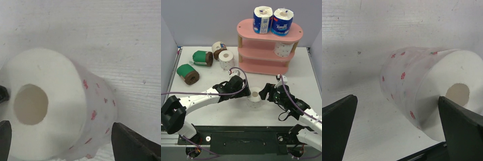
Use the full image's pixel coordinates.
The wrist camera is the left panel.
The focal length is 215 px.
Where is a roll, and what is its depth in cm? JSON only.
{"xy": [59, 127], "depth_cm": 18.4}
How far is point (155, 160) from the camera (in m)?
0.080
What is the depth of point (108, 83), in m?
0.286
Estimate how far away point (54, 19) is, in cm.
33.4
